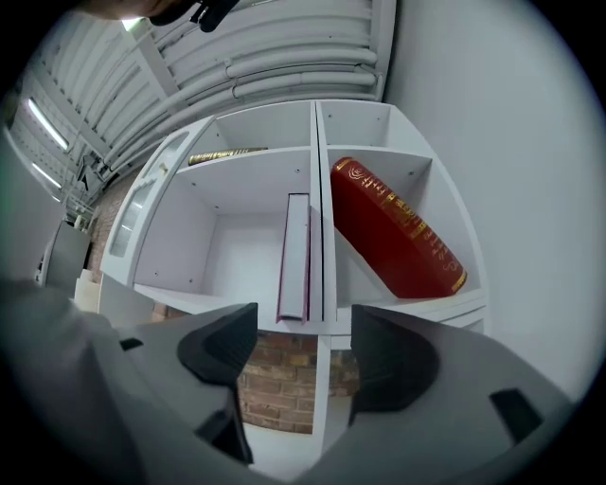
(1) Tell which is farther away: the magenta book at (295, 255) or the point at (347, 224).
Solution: the point at (347, 224)
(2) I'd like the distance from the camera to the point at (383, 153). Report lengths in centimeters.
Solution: 26 cm
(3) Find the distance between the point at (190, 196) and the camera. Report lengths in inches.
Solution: 15 in
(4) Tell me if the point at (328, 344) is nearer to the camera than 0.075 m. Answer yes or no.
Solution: no
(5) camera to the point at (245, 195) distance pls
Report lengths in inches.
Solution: 16 in
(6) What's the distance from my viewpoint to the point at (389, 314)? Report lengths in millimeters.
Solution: 66 mm
